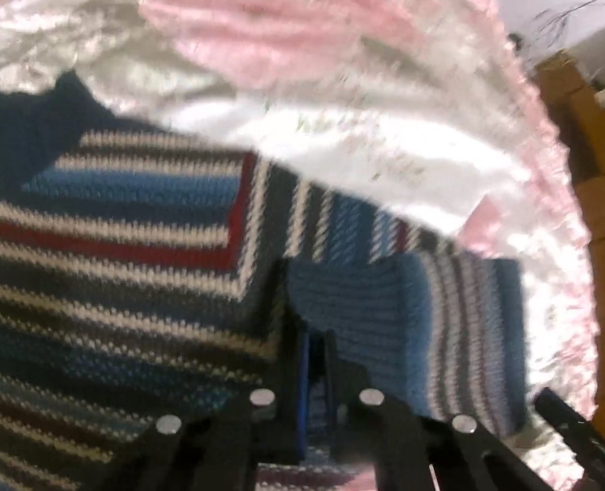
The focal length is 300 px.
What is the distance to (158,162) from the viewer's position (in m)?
0.153

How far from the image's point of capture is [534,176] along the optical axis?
35.5cm

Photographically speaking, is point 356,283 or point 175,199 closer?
point 175,199

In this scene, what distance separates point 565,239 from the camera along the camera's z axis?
0.359 meters

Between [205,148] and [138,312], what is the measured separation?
0.101m

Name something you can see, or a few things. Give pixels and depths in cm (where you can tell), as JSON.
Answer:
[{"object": "dark collar", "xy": [1, 143]}, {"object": "sweater", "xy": [84, 260], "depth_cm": 12.1}]

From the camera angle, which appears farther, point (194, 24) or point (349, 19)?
point (349, 19)

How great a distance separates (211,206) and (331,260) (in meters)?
0.074

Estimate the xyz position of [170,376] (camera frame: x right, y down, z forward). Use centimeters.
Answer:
(-6.3, 6.0, 12.2)

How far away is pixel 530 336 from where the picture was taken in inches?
8.81

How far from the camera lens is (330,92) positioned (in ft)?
0.741

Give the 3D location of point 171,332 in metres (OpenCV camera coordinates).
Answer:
(-0.063, 0.040, 0.129)

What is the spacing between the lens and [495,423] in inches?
6.81

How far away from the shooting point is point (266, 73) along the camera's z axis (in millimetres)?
210

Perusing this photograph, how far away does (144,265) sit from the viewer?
13.4cm

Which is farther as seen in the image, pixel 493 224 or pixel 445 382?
pixel 493 224

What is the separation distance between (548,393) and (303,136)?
0.318m

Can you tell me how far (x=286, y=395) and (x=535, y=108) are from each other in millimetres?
853
